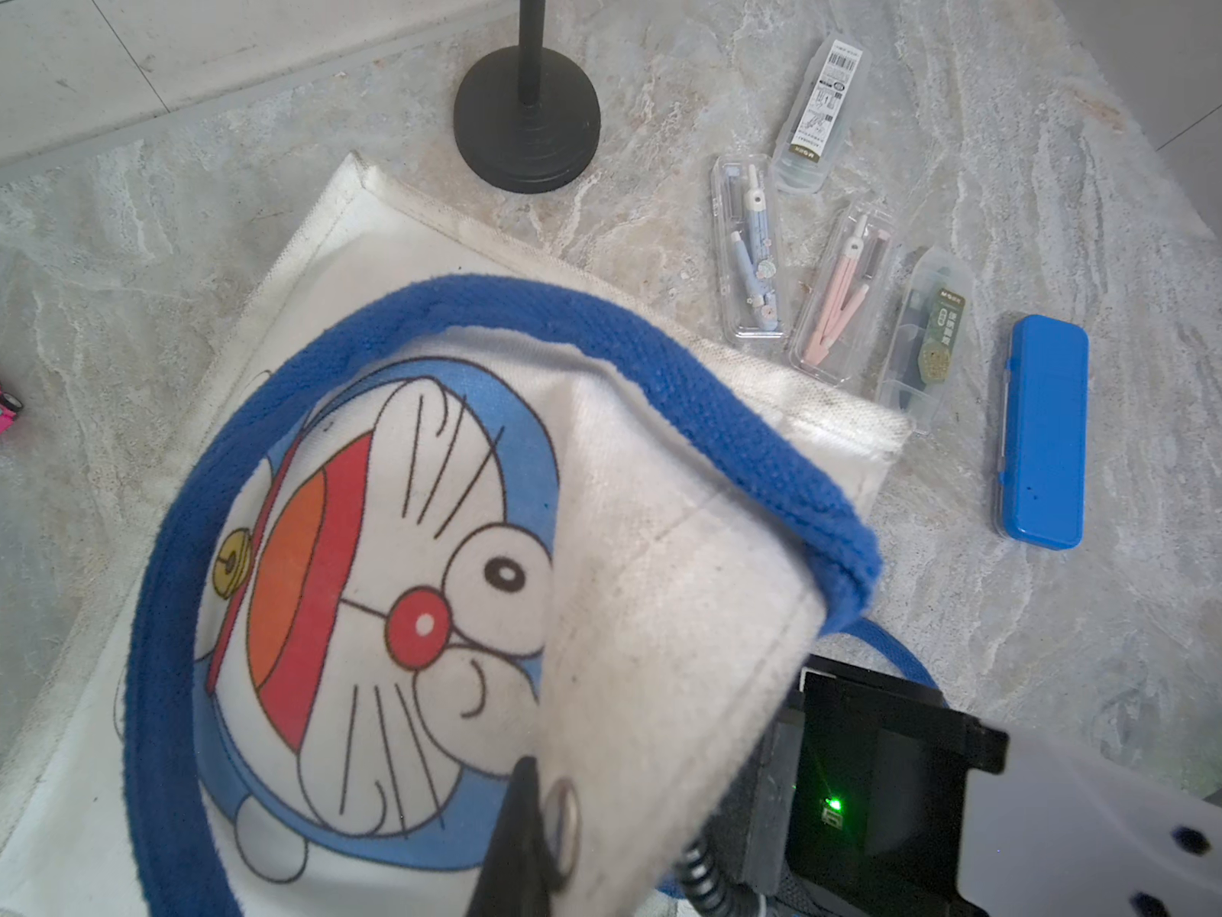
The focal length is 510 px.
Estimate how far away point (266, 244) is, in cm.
36.7
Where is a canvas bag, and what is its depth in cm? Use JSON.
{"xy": [499, 549], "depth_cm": 14.8}
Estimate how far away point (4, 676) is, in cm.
30.7
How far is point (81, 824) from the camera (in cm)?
29.4
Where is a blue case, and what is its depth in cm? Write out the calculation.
Location: (1044, 437)
Opposite edges: (1040, 545), (1047, 317)
Apparent size = √((1047 − 1040)² + (545 − 317)²) = 228 px
Actual size ≈ 15.7 cm
Distance from the camera = focal length × actual size / apparent size = 510 × 15.7 / 228 = 35.1 cm
